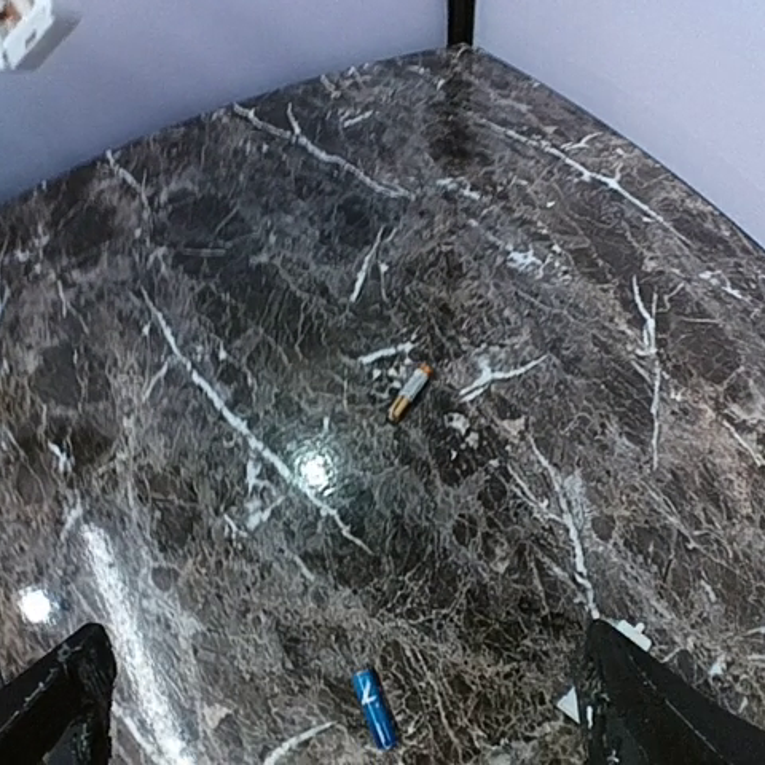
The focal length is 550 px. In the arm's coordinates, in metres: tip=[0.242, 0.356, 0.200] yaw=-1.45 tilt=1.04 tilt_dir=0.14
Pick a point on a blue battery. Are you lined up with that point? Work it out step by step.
Blue battery: pixel (365, 681)
Where the gripper would land if lowered vertically: (360, 692)
Offset right in the image: about 0.003 m
Offset up in the image: about 0.006 m
Image right, in the arm's axes = (cos(yaw), sin(yaw)) = (cos(-1.45), sin(-1.45)) = (0.121, -0.993)
Image up, in the arm's axes = (-sin(yaw), cos(yaw)) = (0.993, 0.121)
Move = offset right * image right + offset up * image up = 0.003 * (0.121, -0.993) + 0.006 * (0.993, 0.121) = (0.006, -0.002) m
Target = tip + move = (0.242, 0.356) + (0.006, -0.002) = (0.248, 0.354) m
Length of the move = sqrt(0.006^2 + (-0.002)^2) = 0.006 m
Lined up (within 0.02 m)? 0.006 < 0.02, so yes
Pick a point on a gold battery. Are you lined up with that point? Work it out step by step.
Gold battery: pixel (423, 373)
Where the gripper would land if lowered vertically: (360, 692)
Offset right in the image: about 0.043 m
Offset up in the image: about 0.190 m
Image right, in the arm's axes = (cos(yaw), sin(yaw)) = (cos(-1.45), sin(-1.45)) = (0.121, -0.993)
Image up, in the arm's axes = (-sin(yaw), cos(yaw)) = (0.993, 0.121)
Move = offset right * image right + offset up * image up = 0.043 * (0.121, -0.993) + 0.190 * (0.993, 0.121) = (0.194, -0.020) m
Target = tip + move = (0.242, 0.356) + (0.194, -0.020) = (0.436, 0.336) m
Length of the move = sqrt(0.194^2 + (-0.020)^2) = 0.195 m
Lined up (within 0.02 m)? 0.195 >= 0.02, so no
